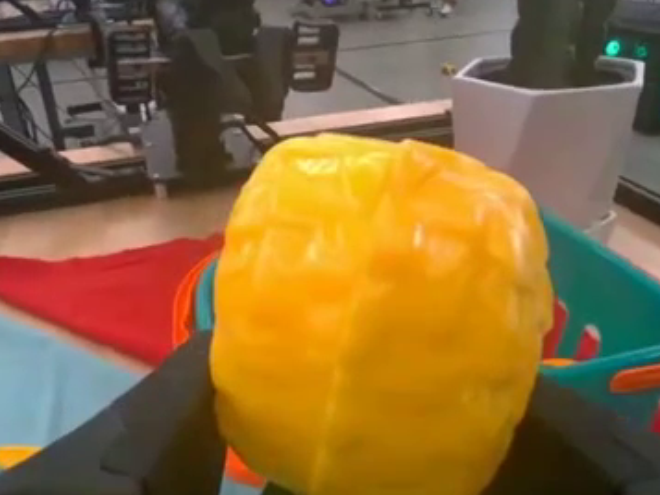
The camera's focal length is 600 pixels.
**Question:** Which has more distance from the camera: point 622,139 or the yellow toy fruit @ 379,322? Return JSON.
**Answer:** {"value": "point 622,139"}

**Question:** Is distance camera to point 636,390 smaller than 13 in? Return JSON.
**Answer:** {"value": true}

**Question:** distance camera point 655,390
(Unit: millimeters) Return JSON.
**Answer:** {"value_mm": 245}

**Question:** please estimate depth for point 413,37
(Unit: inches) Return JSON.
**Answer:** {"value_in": 193.4}

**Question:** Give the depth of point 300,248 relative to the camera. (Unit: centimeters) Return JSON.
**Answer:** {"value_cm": 7.6}

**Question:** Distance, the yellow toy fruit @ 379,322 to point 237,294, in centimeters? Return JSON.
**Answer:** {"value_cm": 2.1}

